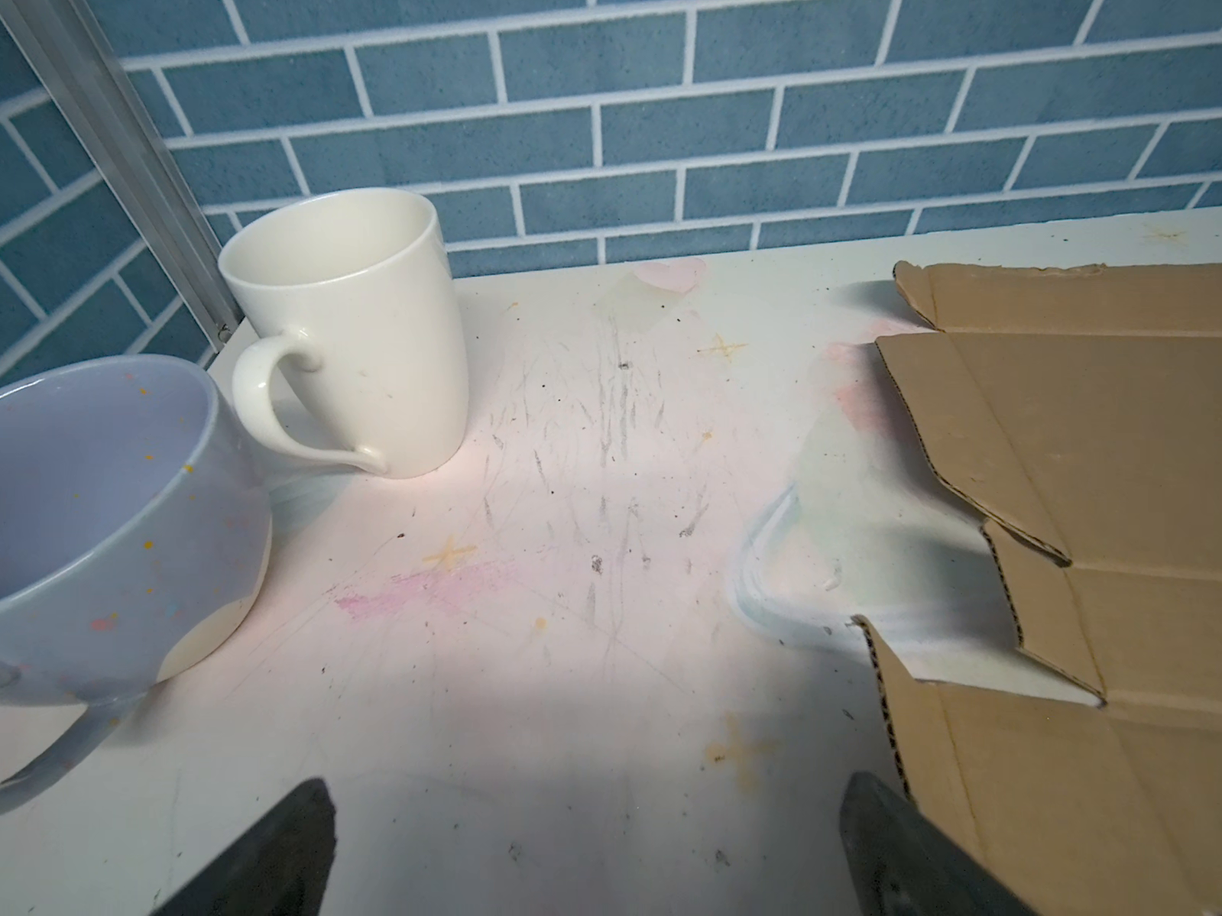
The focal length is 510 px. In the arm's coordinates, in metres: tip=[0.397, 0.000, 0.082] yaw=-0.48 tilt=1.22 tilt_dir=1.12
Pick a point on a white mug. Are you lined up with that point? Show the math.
White mug: pixel (370, 367)
Spot straight below the gripper: (593, 880)
Error right in the image ≈ -0.082 m
Error up in the image ≈ 0.146 m
Image right, in the arm's axes = (cos(yaw), sin(yaw)) = (cos(-0.48), sin(-0.48)) = (0.887, -0.462)
Image up, in the arm's axes = (-sin(yaw), cos(yaw)) = (0.462, 0.887)
Move = error right × image right + error up × image up = -0.082 × (0.887, -0.462) + 0.146 × (0.462, 0.887) = (-0.005, 0.167) m
Goal = tip + move = (0.397, 0.000) + (-0.005, 0.167) = (0.392, 0.167) m
Distance to move = √((-0.005)² + 0.167²) = 0.167 m
Lined up (within 0.02 m)? 0.167 ≥ 0.02, so no
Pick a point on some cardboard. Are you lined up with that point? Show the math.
Cardboard: pixel (1119, 398)
Spot straight below the gripper: (593, 880)
Error right in the image ≈ 0.267 m
Error up in the image ≈ 0.182 m
Image right, in the arm's axes = (cos(yaw), sin(yaw)) = (cos(-0.48), sin(-0.48)) = (0.887, -0.462)
Image up, in the arm's axes = (-sin(yaw), cos(yaw)) = (0.462, 0.887)
Move = error right × image right + error up × image up = 0.267 × (0.887, -0.462) + 0.182 × (0.462, 0.887) = (0.321, 0.038) m
Goal = tip + move = (0.397, 0.000) + (0.321, 0.038) = (0.718, 0.038) m
Distance to move = √(0.321² + 0.038²) = 0.323 m
Lined up (within 0.02 m)? 0.323 ≥ 0.02, so no
